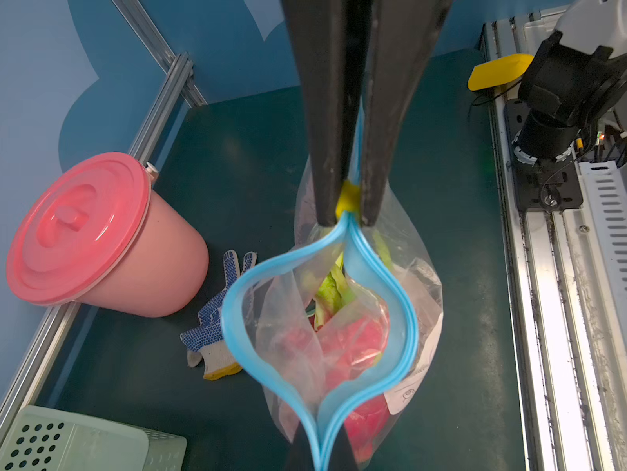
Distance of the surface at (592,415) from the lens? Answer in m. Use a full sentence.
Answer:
From the viewpoint of this photo, the surface at (592,415) is 0.255 metres away.
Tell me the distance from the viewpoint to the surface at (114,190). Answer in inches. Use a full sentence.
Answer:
The depth of the surface at (114,190) is 13.1 inches.
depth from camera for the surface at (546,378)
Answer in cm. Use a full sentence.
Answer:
Measured from the camera, the surface at (546,378) is 27.6 centimetres away.
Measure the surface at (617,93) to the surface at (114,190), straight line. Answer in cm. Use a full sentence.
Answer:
The vector from the surface at (617,93) to the surface at (114,190) has a length of 54.6 centimetres.
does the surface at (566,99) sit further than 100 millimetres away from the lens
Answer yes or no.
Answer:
yes
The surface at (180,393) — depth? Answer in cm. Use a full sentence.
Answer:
The estimated depth of the surface at (180,393) from the camera is 39.1 centimetres.
